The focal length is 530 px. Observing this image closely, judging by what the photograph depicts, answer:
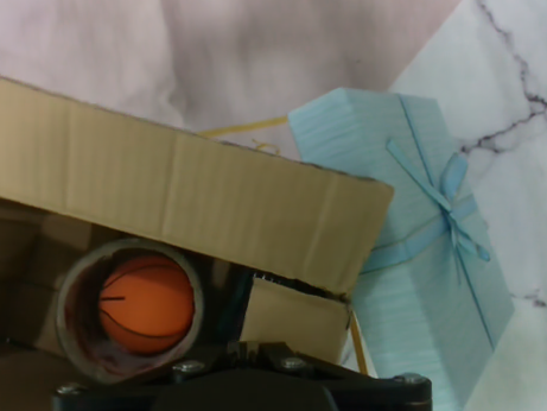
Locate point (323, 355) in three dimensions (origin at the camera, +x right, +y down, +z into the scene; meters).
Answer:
(0.022, 0.065, 0.236)

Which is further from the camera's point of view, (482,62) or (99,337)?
(482,62)

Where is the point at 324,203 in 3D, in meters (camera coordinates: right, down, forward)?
(0.021, -0.001, 0.217)

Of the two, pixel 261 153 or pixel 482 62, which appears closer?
pixel 261 153

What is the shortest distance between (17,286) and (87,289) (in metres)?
0.075

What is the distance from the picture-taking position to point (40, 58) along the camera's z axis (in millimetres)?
381

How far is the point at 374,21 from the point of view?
384mm

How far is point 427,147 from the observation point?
307mm

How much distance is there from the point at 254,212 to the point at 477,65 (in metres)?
0.242

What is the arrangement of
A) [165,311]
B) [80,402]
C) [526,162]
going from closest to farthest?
[80,402], [165,311], [526,162]

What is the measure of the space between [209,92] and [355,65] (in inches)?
4.14

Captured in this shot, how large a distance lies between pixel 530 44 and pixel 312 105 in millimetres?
221

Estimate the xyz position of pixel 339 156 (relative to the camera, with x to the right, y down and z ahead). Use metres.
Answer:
(0.030, -0.022, 0.243)

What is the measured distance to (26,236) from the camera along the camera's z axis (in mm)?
351

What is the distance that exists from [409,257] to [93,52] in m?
0.273

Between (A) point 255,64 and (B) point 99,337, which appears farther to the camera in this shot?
(A) point 255,64

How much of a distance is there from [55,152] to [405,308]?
0.533 feet

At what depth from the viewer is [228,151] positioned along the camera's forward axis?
0.211 meters

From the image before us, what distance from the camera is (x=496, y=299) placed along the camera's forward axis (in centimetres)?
31.7

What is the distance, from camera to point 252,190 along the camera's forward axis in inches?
8.55

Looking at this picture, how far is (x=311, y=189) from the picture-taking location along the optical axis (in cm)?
21.5

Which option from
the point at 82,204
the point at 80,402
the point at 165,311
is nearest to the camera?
the point at 80,402

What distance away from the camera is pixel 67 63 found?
1.249 feet
